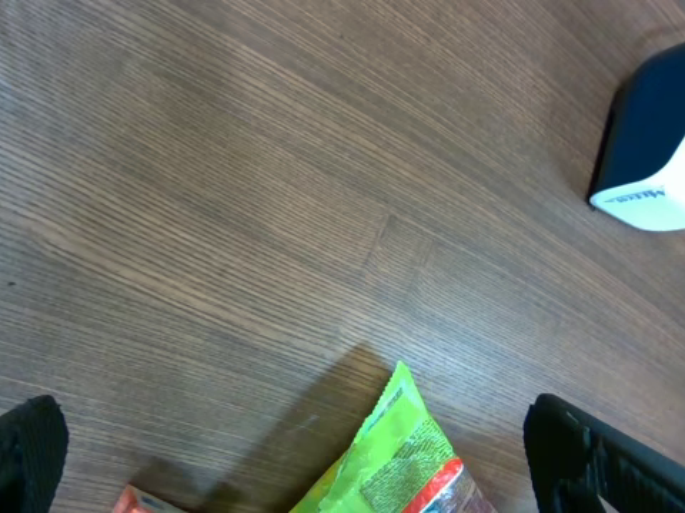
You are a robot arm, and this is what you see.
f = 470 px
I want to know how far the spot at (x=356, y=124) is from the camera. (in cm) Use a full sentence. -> The spot at (x=356, y=124) has a depth from the camera of 26.9 cm.
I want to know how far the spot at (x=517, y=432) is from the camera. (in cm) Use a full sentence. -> The spot at (x=517, y=432) has a depth from the camera of 34.2 cm.
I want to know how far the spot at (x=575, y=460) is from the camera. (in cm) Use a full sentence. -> The spot at (x=575, y=460) has a depth from the camera of 8.3 cm.
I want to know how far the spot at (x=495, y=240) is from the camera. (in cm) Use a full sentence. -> The spot at (x=495, y=240) has a depth from the camera of 32.4 cm.
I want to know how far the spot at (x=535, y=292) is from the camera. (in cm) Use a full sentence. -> The spot at (x=535, y=292) has a depth from the camera of 34.4 cm.
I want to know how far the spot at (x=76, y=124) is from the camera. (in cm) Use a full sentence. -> The spot at (x=76, y=124) has a depth from the camera of 19.9 cm.
